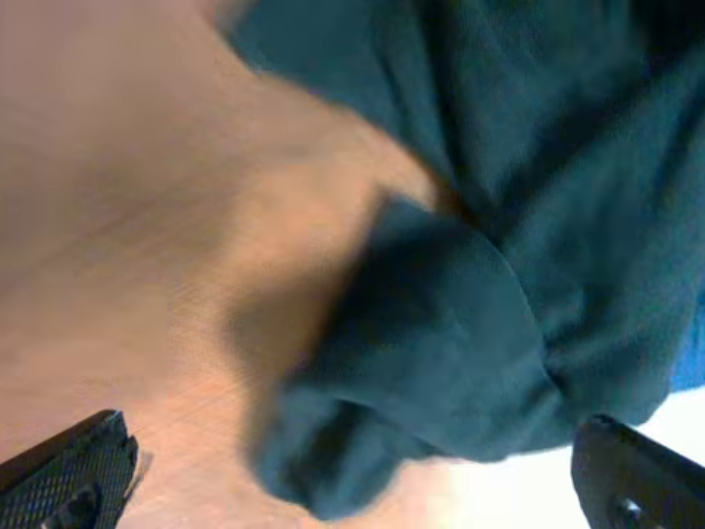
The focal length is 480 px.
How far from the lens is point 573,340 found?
8.17 inches

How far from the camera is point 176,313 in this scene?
0.22m

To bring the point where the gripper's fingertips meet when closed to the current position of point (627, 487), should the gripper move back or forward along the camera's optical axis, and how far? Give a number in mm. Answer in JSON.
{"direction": "back", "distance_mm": 17}

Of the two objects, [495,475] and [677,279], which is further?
[495,475]

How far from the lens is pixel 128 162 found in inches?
8.41

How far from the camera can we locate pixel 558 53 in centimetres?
20.4

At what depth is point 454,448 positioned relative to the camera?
8.52 inches

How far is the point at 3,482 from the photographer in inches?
2.48

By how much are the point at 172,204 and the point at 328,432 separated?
12.7 cm

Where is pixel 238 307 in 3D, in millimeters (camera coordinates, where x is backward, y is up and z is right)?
(-219, -20, -52)

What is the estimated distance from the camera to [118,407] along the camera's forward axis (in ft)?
0.71

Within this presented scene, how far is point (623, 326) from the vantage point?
202mm

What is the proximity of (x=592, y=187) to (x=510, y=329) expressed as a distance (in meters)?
0.07

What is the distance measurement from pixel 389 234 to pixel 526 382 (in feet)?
0.30

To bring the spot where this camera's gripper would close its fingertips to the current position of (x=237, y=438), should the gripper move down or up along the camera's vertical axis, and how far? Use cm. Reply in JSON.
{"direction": "down", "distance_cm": 4.6}

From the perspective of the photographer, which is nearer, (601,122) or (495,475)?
(601,122)

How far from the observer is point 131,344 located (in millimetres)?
217

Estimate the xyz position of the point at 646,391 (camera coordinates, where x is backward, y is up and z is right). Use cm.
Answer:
(-20.1, -5.4, 12.5)

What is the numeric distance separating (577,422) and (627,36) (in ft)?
0.55

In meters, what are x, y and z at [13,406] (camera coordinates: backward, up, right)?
(-0.215, -0.065, -0.155)

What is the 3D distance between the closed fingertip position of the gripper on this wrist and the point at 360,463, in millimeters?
139

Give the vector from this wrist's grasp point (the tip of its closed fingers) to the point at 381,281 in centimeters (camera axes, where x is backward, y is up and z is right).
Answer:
(-12.7, 2.7, 1.4)

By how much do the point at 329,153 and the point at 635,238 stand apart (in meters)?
0.14

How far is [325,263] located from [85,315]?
11.1cm
